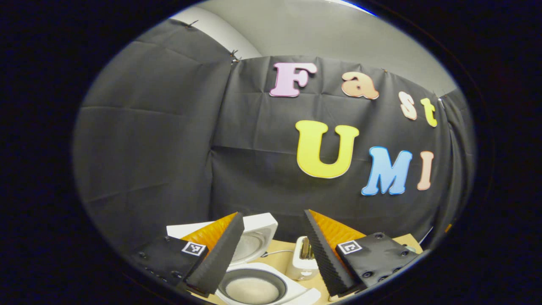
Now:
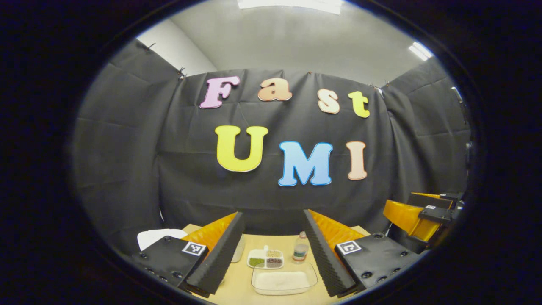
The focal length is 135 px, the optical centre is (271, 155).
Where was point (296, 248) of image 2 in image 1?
hidden
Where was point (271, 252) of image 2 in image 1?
hidden
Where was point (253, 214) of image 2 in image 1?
hidden
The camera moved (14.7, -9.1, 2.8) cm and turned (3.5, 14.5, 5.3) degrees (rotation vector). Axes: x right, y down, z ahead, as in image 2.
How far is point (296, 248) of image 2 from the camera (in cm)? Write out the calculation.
In image 1: hidden, so can't triangulate
Depth ≈ 38.0 cm
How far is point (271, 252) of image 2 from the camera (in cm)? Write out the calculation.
In image 1: hidden, so can't triangulate
Depth ≈ 49.8 cm
